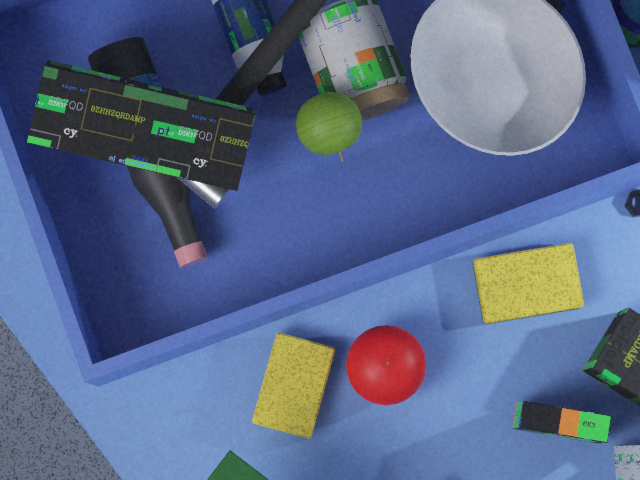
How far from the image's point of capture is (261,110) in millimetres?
1987

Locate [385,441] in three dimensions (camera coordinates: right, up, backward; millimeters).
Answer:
(66, -202, -1953)

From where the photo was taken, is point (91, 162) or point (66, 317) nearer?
point (66, 317)

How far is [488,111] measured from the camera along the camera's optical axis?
192.1 cm

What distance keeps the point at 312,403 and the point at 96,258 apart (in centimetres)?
26.5

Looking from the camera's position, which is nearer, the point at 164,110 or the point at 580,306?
the point at 164,110

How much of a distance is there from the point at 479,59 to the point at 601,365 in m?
0.326

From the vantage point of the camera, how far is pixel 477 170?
198.0 cm

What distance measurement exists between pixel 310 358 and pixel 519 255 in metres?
0.233

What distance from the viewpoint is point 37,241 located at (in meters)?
1.855

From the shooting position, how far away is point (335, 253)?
6.466 ft

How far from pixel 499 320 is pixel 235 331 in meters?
0.264

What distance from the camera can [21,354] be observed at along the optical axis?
287.3 cm

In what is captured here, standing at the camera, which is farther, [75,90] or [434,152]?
[434,152]

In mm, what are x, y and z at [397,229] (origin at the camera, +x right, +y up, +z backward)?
(79, 11, -1973)

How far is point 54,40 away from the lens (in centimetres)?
199.5

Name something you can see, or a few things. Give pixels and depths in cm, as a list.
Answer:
- sponge (293, 385): 193.3 cm
- box (561, 422): 187.9 cm

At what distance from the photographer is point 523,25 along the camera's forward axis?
194.3cm
